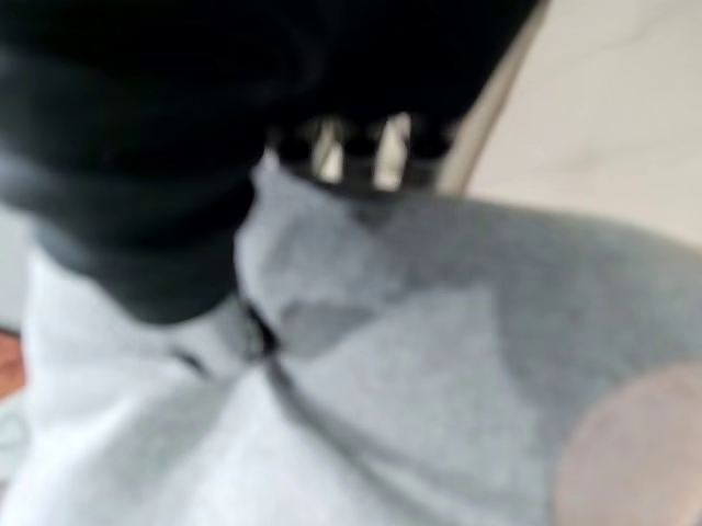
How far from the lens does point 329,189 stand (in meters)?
0.115

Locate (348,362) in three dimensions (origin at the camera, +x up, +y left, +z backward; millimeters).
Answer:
(-21, -4, -88)

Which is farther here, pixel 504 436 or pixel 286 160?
pixel 286 160

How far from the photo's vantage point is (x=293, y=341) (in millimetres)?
95

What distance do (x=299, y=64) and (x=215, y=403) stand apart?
0.270ft

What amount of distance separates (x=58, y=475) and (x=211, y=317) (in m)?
0.061

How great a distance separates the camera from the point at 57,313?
9.3 centimetres

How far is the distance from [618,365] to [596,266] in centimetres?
2.7

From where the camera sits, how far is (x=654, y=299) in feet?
0.285

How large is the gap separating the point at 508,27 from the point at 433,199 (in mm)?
46

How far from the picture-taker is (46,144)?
0.155 feet

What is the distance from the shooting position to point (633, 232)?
102 millimetres

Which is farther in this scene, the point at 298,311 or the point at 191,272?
the point at 298,311

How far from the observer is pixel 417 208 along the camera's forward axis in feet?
0.356

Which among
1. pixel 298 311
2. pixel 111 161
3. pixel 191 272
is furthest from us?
pixel 298 311

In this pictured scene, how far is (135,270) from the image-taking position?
0.220 feet

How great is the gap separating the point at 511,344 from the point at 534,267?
0.024 meters

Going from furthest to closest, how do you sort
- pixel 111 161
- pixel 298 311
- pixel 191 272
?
1. pixel 298 311
2. pixel 191 272
3. pixel 111 161

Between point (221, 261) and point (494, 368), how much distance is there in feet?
0.217

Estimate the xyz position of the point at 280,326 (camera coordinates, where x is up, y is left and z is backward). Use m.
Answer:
(-0.013, 0.015, -0.098)

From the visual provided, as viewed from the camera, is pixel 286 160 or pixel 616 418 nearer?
pixel 616 418

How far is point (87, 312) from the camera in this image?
0.092 meters

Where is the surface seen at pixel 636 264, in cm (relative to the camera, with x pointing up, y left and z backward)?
(0.4, -8.1, -9.3)
